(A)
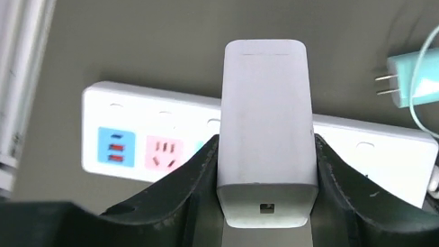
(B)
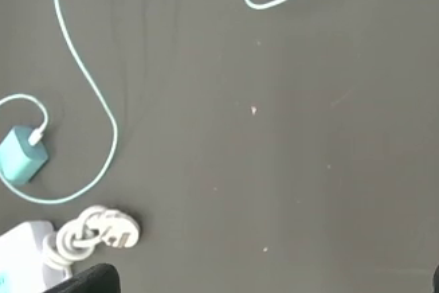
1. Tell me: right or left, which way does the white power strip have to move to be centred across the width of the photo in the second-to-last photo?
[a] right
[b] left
a
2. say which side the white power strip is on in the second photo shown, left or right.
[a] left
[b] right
a
